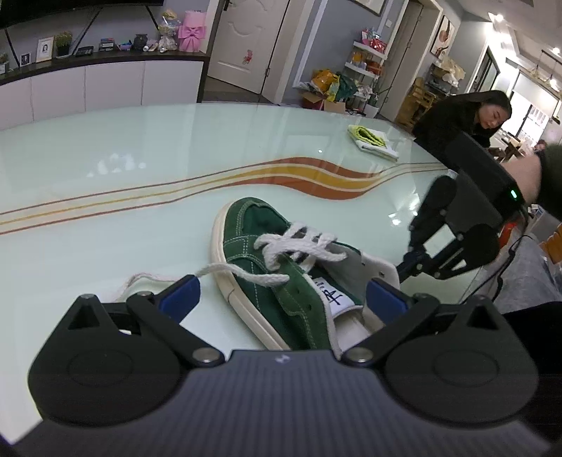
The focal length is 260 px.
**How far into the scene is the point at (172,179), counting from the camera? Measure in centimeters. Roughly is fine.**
I'd estimate 34cm.

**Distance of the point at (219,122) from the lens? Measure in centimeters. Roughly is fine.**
51cm from the camera.

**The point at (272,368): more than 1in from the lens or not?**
Yes.

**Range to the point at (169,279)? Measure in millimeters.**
Around 226mm.

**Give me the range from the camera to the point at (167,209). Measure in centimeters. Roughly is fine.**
About 30cm.

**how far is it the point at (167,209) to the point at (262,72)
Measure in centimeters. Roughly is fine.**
Straight line: 242cm.

